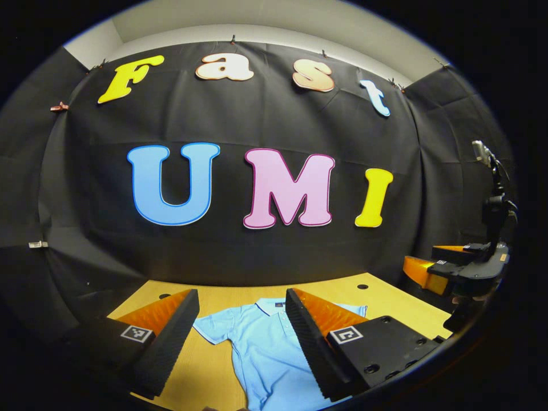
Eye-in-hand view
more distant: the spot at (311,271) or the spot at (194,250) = The spot at (311,271).
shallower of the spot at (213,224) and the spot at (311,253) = The spot at (213,224).
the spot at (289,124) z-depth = 63.2 cm.
